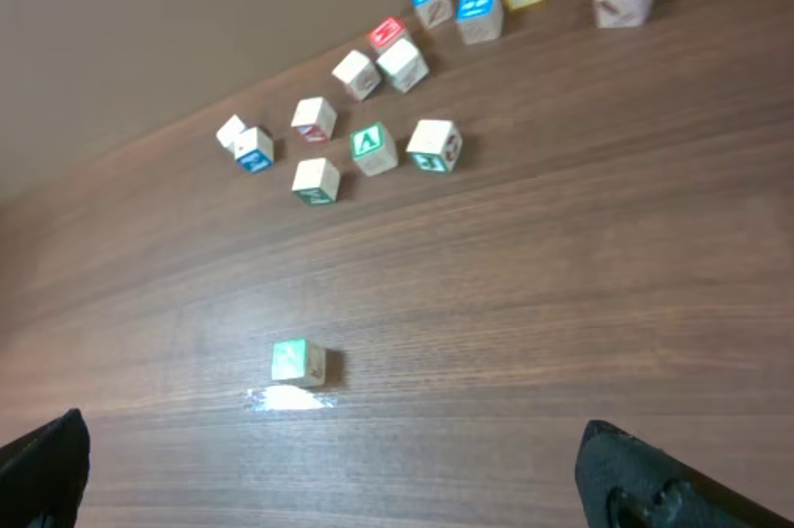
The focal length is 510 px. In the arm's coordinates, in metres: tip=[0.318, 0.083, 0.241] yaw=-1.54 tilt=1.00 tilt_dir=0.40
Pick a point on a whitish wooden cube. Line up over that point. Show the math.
Whitish wooden cube: at (402, 61)
Going straight down, the gripper lands at: (548, 495)
Gap right in the picture ≈ -0.058 m
Gap up in the picture ≈ 0.354 m
Picture right, in the arm's axes = (cos(yaw), sin(yaw)) = (cos(-1.54), sin(-1.54)) = (0.031, -1.000)
Picture up, in the arm's axes = (-sin(yaw), cos(yaw)) = (1.000, 0.031)
Move = gap right * picture right + gap up * picture up = -0.058 * (0.031, -1.000) + 0.354 * (1.000, 0.031) = (0.352, 0.069) m
Target = tip + move = (0.318, 0.083) + (0.352, 0.069) = (0.670, 0.152) m
Length of the move = sqrt(0.352^2 + 0.069^2) = 0.359 m
Lined up before the move (within 0.02 m)? 0.359 >= 0.02, so no
